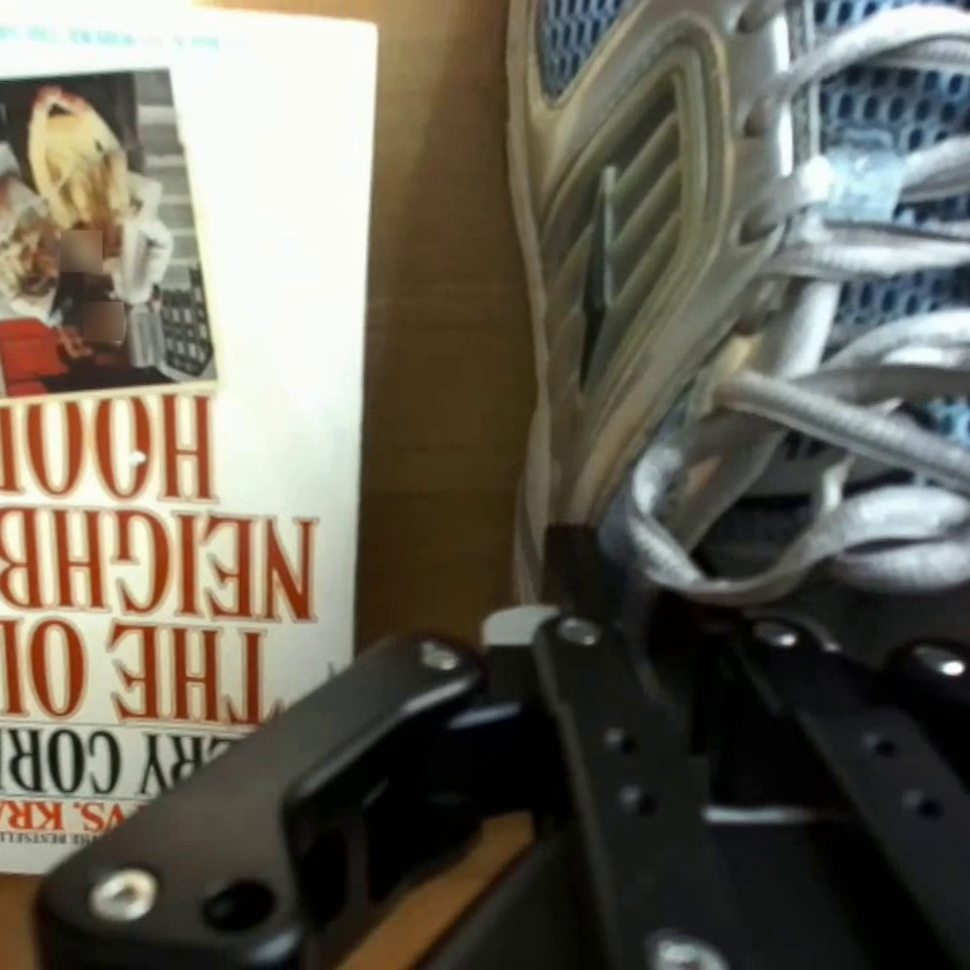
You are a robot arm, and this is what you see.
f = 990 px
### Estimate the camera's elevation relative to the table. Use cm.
23.7

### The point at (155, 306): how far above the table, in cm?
4.7

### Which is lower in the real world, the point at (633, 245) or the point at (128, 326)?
point at (128, 326)

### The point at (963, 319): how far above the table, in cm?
10.4

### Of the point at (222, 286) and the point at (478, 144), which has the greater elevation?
point at (222, 286)

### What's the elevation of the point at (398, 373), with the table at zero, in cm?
0.0

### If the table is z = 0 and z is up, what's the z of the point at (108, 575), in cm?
4.7

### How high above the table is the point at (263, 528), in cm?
4.7

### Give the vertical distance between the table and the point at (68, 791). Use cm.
4.6

